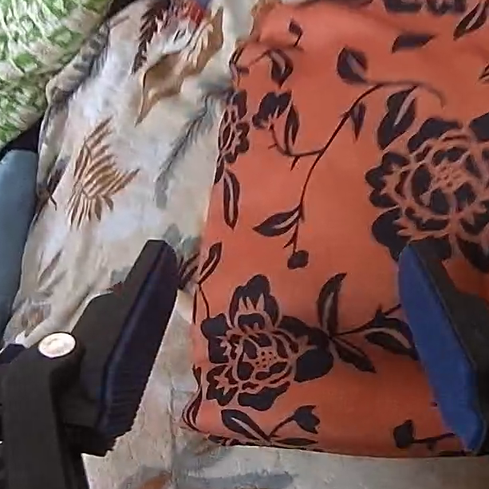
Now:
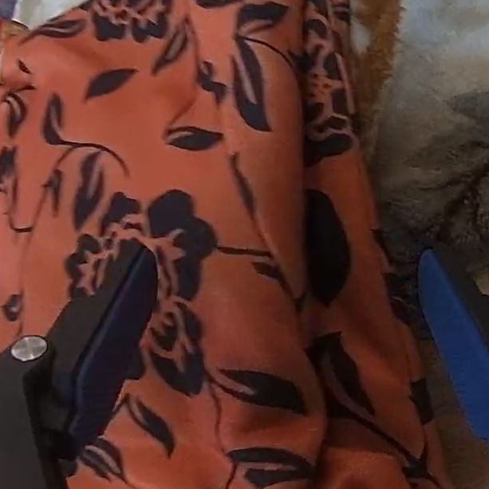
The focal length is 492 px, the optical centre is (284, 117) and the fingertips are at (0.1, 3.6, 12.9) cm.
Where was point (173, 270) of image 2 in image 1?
out of view
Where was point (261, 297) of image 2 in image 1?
out of view
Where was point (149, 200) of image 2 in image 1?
[471, 119]
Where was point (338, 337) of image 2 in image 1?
out of view
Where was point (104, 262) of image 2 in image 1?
[413, 171]
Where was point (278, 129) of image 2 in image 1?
out of view
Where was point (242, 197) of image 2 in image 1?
out of view
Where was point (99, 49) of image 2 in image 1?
[391, 18]
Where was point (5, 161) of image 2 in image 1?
[271, 103]
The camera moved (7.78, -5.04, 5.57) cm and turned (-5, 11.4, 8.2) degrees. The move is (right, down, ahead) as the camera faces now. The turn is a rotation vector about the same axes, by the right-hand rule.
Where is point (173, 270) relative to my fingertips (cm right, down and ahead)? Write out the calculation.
Same point in image 1: out of view, so can't triangulate
Estimated depth ≈ 13.1 cm
Right of the camera ≈ -3.1 cm
Down from the camera ≈ 4.3 cm
From the fingertips = (right, down, depth) − fingertips = (-3.1, 4.3, 13.1) − (0.1, 3.6, 12.9) = (-3.2, 0.7, 0.2) cm
Between the fingers? maybe
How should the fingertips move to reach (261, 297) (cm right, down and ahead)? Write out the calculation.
Same point in image 1: out of view, so can't triangulate
Estimated depth ≈ 11.9 cm
Right of the camera ≈ -0.6 cm
Down from the camera ≈ 4.6 cm
From the fingertips = (right, down, depth) − fingertips = (-0.6, 4.6, 11.9) − (0.1, 3.6, 12.9) = (-0.7, 1.0, -1.0) cm
Between the fingers? yes
